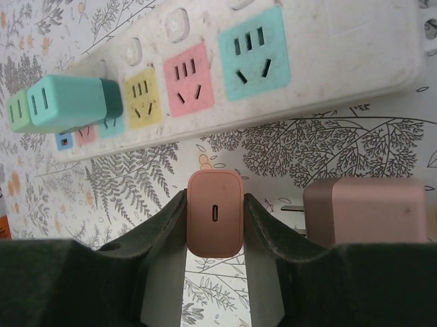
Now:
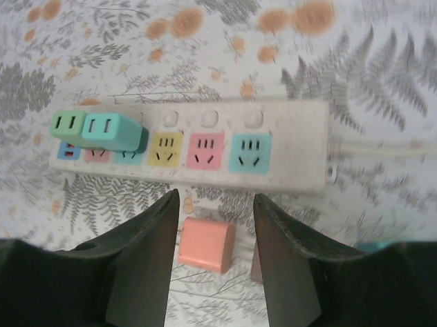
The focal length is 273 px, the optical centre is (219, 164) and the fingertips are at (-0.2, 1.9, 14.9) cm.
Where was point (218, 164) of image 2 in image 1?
[210, 96]
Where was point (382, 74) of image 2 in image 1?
out of view
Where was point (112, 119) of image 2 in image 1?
[45, 86]
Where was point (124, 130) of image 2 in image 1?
[66, 97]
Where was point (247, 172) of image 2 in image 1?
[257, 92]
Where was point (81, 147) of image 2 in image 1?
[67, 131]
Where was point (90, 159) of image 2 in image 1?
[81, 141]
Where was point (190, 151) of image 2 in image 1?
[170, 90]
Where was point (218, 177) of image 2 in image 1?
[216, 117]
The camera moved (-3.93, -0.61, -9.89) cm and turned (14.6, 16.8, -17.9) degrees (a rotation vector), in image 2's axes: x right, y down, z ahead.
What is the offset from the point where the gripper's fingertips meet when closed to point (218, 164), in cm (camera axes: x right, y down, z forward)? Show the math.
Same point in image 1: (210, 96)
Lens distortion: small
With the camera's turn undone = (210, 96) rotated by (-14.6, -16.8, 17.9) degrees = (141, 153)
Shift in x = 141 - 218 = -77 px
Pixels from centre = 141 - 219 = -78 px
Depth = (focal length * move right - pixels from centre * move ahead) / shift = (273 * (-3.93) - (-78) * (-9.89)) / (-77) = (-1072.89 - 771.42) / (-77) = -1844.31 / (-77) = 24.0 cm
Right of the camera = (x - centre x) * depth / focal length = (218 - 219) * 24.0 / 273 = -0.1 cm
Down from the camera = (y - centre y) * depth / focal length = (164 - 164) * 24.0 / 273 = 0.0 cm
From the fingertips = (right, down, depth) - fingertips = (-0.1, 0.0, 24.0) - (-0.2, 1.9, 14.9) = (0.1, -1.9, 9.1) cm
Between the fingers? no
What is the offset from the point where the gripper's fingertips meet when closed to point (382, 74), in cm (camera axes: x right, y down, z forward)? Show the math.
Same point in image 1: out of view, so can't triangulate
Depth by eye ≈ 23.7 cm
Right of the camera ≈ 14.4 cm
Down from the camera ≈ -7.9 cm
From the fingertips = (right, down, depth) - fingertips = (14.4, -7.9, 23.7) - (-0.2, 1.9, 14.9) = (14.6, -9.8, 8.8) cm
Between the fingers? no
